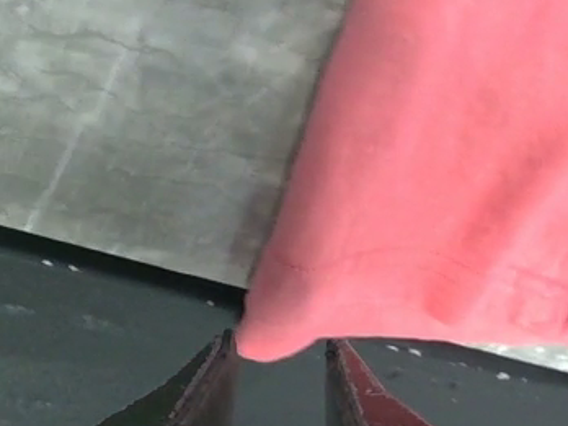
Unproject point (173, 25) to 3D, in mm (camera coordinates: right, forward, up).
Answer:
(-23, 140, 39)

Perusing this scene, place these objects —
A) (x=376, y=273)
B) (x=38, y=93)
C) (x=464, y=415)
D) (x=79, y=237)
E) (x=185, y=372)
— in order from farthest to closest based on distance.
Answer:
(x=464, y=415) > (x=376, y=273) > (x=79, y=237) > (x=38, y=93) > (x=185, y=372)

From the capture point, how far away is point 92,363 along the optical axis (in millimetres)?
187

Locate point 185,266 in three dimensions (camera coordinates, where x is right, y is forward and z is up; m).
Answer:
(-0.027, 0.178, -0.015)

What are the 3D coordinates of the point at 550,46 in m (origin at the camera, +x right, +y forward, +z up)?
(0.070, 0.168, 0.043)

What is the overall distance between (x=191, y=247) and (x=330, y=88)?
5.7 cm

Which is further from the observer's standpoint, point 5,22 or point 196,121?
point 196,121

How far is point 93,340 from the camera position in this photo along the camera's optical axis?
0.183 metres

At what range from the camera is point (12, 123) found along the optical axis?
5.60 inches

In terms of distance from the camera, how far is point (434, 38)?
0.156 m

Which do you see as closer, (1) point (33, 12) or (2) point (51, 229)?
(1) point (33, 12)

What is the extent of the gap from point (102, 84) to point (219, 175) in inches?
1.45

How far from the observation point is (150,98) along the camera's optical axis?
148 millimetres

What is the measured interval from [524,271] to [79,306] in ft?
0.474

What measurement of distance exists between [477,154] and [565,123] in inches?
1.09

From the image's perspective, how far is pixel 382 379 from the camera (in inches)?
9.17

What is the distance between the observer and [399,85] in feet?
0.530

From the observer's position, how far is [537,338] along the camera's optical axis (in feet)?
0.744

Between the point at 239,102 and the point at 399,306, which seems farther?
the point at 399,306

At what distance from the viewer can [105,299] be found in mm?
176

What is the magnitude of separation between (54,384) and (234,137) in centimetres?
9.3

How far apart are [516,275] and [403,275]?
44 mm

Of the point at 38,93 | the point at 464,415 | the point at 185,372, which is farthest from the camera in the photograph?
the point at 464,415
